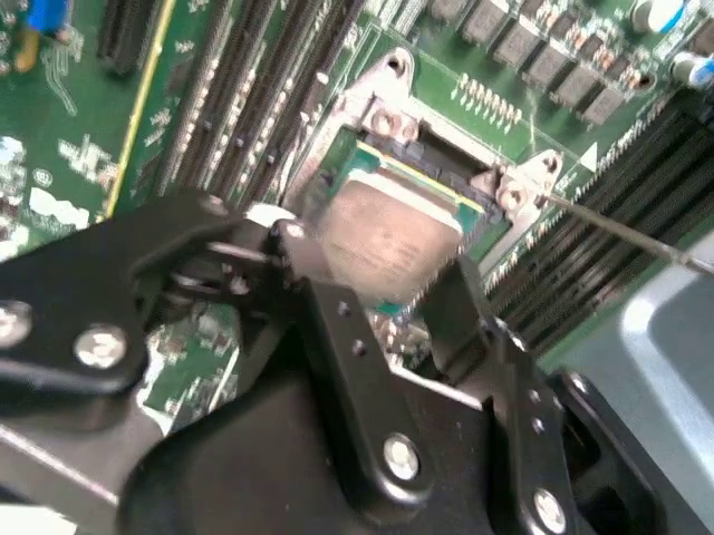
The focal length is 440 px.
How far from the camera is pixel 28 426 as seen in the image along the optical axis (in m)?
0.055

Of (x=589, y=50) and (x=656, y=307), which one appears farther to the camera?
(x=656, y=307)

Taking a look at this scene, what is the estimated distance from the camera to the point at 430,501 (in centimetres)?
6.7

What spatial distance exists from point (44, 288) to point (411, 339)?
0.428ft

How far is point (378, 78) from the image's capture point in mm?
122

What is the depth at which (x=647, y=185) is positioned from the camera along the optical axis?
0.136 metres

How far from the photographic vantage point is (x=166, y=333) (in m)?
0.184

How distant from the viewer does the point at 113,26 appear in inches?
4.33

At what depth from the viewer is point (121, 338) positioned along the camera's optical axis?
6.2cm

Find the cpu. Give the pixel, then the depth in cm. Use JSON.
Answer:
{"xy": [380, 229], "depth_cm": 13.5}

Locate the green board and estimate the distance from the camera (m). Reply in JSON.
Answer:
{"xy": [66, 167], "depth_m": 0.142}

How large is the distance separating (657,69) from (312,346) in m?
0.120

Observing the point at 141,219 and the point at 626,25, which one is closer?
the point at 141,219

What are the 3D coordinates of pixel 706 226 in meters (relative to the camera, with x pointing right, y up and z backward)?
(0.119, 0.013, -0.148)

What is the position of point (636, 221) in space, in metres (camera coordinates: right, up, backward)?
(0.093, 0.015, -0.144)

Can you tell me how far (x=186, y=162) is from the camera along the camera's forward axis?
0.448 ft

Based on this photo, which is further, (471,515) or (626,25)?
(626,25)

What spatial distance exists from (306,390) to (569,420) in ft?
0.221

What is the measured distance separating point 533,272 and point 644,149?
0.167 feet
